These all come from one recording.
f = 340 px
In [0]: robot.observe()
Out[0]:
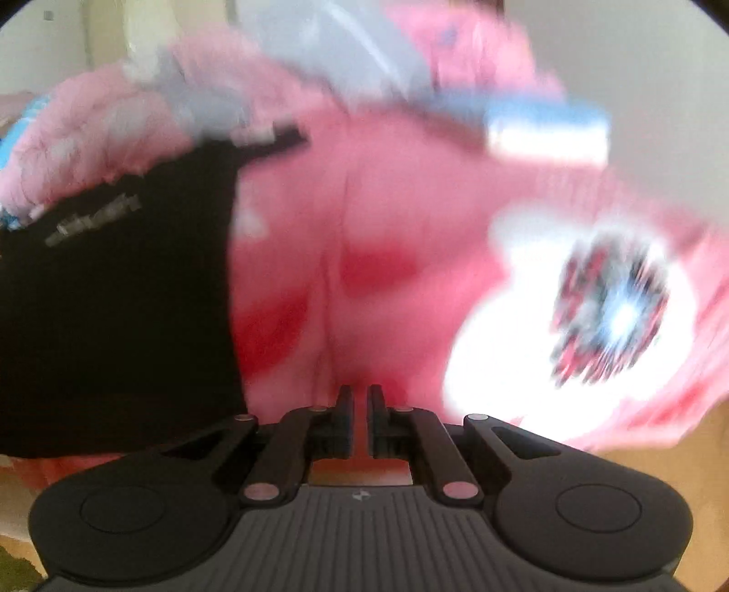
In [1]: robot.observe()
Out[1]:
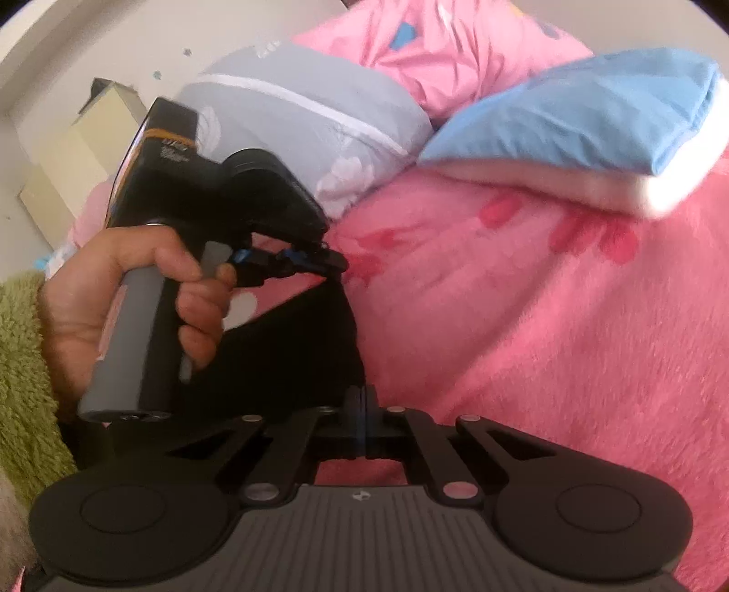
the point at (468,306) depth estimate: 188 millimetres
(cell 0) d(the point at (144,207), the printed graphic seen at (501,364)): 392 millimetres
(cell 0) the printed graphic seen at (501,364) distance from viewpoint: 196 millimetres
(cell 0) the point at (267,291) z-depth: 193 millimetres
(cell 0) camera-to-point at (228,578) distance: 35 millimetres
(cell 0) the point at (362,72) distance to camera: 519 millimetres
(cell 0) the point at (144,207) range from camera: 328 millimetres
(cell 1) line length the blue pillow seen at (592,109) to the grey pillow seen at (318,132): 276 millimetres
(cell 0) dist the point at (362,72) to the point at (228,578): 681 millimetres
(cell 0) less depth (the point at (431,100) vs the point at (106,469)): the point at (106,469)
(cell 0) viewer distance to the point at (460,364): 193 millimetres
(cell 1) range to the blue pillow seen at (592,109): 143 millimetres
